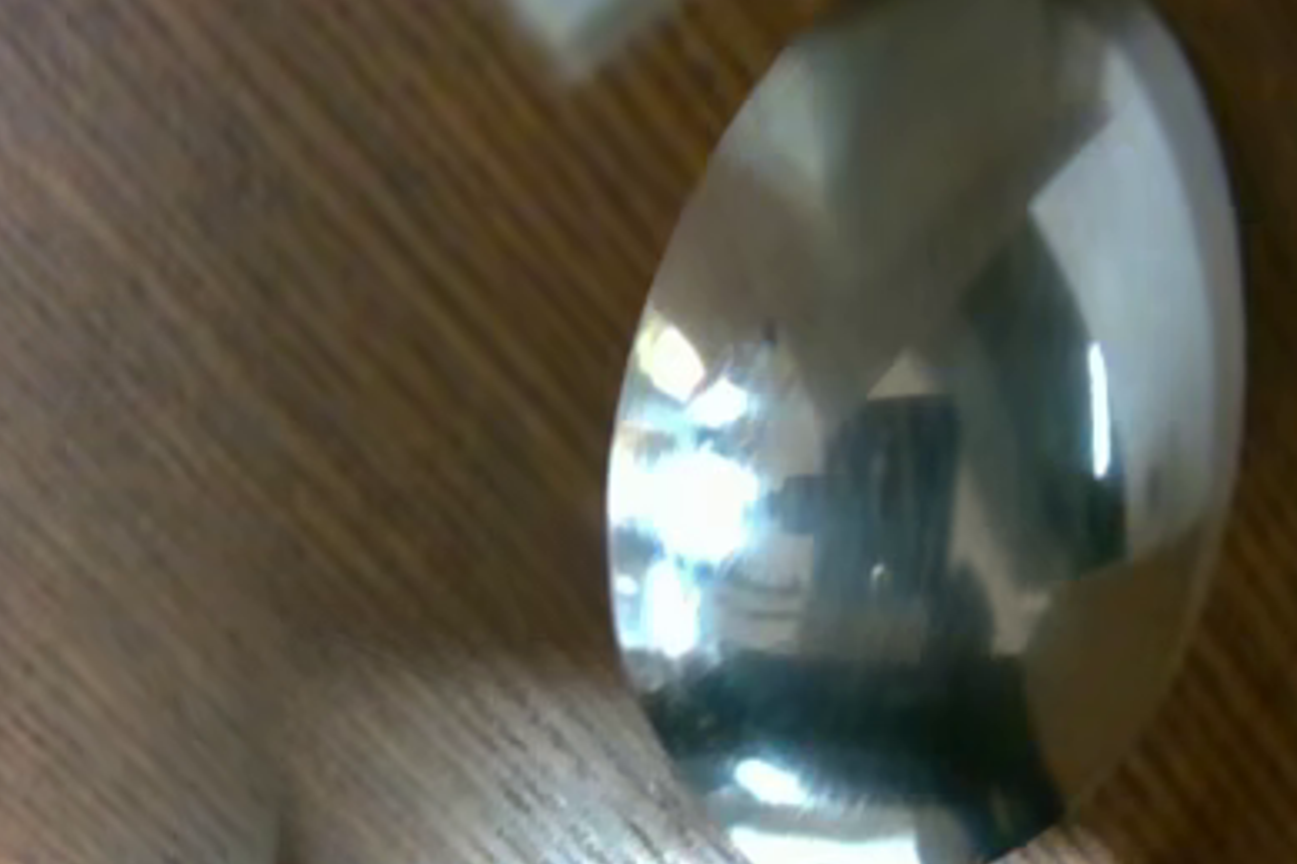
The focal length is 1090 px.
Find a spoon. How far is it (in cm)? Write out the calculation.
Position in the image: (925, 448)
Opposite edges: (615, 592), (1201, 592)
Size in pixels = 1201 − 615 = 586 px
Physical size ≈ 4.5 cm
Distance from the camera = focal length × physical size ÷ size in pixels = 1090 × 4.5 ÷ 586 = 8.4 cm
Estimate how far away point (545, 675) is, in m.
0.09
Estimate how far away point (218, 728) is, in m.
0.09
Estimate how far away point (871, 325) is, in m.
0.08
